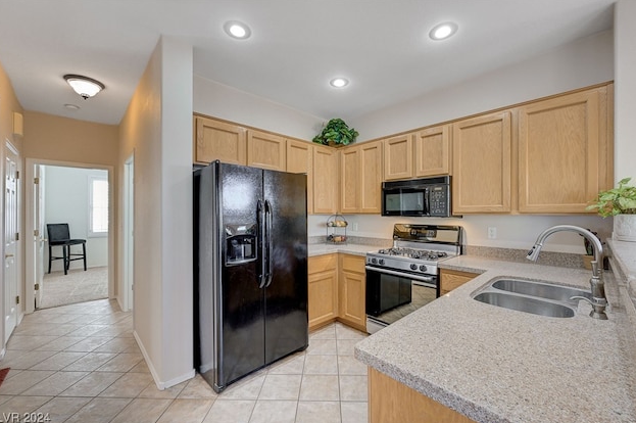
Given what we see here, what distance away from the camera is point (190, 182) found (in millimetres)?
2145

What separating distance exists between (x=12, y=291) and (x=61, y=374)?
147 cm

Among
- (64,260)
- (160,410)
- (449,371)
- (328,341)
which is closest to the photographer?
(449,371)

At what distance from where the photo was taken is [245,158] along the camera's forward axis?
109 inches

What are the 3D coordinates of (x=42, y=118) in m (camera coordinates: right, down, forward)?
(-3.55, -1.20, 3.59)

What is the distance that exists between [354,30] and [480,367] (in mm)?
2142

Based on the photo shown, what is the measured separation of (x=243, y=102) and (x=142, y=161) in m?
1.18

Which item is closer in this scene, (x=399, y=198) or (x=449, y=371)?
(x=449, y=371)

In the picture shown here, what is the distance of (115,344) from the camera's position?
275 centimetres

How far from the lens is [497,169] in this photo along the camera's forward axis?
2.35 metres

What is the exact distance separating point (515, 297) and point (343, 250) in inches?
70.0

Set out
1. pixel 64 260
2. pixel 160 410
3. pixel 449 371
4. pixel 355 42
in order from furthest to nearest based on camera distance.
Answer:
pixel 64 260 > pixel 355 42 > pixel 160 410 > pixel 449 371

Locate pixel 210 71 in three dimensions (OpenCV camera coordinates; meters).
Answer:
(-1.00, -1.30, 2.58)

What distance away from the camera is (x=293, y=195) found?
2.46 meters

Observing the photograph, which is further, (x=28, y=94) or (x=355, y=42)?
(x=28, y=94)

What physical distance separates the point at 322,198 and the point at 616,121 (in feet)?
8.35

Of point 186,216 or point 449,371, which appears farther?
point 186,216

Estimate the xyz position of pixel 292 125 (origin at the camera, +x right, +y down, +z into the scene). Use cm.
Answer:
(-32, -108, 348)

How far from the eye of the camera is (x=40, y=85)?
9.26 feet

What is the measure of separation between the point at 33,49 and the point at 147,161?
1184 mm

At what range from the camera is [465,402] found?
0.63 m

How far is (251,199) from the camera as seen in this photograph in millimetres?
2144

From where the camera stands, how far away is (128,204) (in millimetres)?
3608
